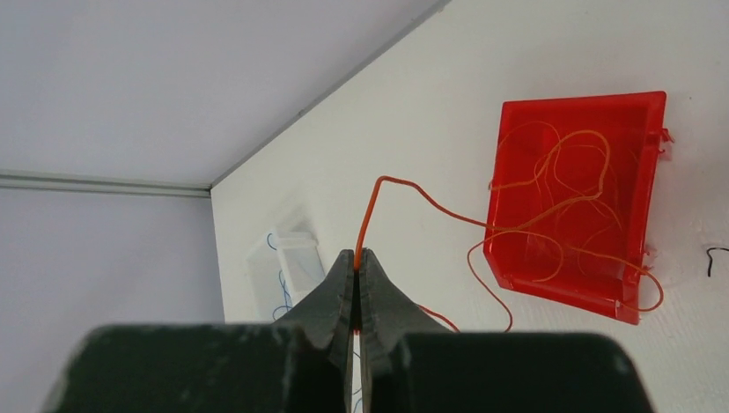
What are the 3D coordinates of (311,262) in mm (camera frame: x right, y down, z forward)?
(-90, 91, 617)

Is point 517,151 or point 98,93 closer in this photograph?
point 517,151

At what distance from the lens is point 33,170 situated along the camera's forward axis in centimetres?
71.3

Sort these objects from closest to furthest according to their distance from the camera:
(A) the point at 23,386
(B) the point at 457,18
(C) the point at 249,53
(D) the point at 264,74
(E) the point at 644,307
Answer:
(E) the point at 644,307, (B) the point at 457,18, (C) the point at 249,53, (D) the point at 264,74, (A) the point at 23,386

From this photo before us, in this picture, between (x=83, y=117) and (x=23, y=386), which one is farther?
(x=23, y=386)

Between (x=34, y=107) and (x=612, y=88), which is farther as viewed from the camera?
(x=34, y=107)

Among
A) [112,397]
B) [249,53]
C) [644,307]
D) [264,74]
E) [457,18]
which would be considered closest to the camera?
[112,397]

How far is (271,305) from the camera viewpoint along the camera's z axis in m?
0.64

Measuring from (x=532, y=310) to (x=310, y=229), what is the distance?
0.38 m

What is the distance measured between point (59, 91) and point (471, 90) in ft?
1.86

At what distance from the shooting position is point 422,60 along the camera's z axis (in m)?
0.51

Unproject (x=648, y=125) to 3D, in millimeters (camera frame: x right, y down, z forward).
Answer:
(202, -58, 271)

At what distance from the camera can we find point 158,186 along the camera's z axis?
0.89m

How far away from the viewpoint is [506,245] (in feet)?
1.21

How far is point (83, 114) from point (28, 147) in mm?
156

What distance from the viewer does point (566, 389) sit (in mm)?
29

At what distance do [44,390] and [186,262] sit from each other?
0.34m

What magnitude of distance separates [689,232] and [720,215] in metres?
0.02

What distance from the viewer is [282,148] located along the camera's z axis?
723mm

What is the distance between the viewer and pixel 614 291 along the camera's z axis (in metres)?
0.32

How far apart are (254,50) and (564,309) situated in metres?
0.50

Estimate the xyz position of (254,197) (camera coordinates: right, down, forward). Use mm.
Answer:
(-234, -19, 788)

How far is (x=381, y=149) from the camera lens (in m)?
0.55
